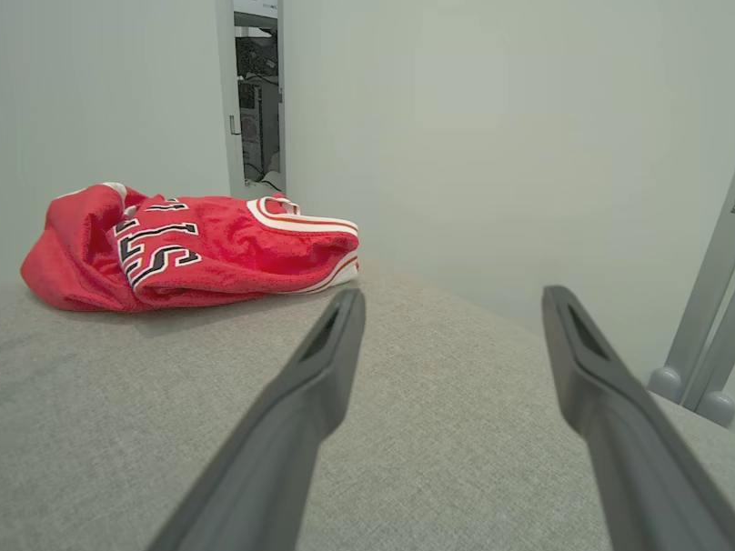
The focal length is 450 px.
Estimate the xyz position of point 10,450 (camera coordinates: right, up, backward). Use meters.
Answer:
(-0.196, -0.097, -0.273)

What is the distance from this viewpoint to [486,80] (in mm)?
680

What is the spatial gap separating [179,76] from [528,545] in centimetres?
87.6

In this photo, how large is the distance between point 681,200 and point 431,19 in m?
0.498

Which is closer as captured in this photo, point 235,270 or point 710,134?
point 235,270

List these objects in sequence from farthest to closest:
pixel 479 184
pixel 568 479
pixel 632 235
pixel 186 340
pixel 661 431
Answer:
pixel 479 184, pixel 632 235, pixel 186 340, pixel 568 479, pixel 661 431

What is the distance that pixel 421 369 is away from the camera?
0.335 m

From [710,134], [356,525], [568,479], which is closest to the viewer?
[356,525]

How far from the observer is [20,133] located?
0.732m

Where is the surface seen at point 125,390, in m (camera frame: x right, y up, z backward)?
(-0.154, -0.074, -0.314)

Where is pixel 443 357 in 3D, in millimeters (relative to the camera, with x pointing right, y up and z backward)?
(60, -65, -351)

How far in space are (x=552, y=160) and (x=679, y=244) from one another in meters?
0.211

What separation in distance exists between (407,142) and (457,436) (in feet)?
2.201

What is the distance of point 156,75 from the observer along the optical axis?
2.629 feet

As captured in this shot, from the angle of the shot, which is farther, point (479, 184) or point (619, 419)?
point (479, 184)

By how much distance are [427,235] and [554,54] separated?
1.275ft

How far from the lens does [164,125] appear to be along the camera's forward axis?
83.9 centimetres

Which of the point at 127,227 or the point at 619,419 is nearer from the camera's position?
the point at 619,419

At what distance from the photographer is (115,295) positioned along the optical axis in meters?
0.381

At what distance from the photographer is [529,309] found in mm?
715

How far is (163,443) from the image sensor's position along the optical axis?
0.272m

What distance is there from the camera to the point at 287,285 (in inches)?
16.32

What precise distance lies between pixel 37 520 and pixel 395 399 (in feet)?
0.626
